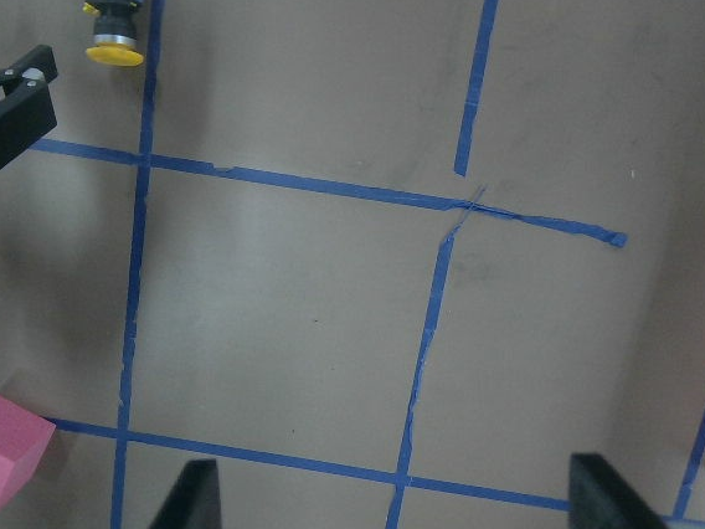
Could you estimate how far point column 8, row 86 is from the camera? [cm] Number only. 33.2
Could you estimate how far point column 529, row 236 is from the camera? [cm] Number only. 44.8
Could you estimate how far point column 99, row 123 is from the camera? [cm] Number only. 44.4
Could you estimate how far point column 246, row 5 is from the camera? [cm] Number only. 42.2
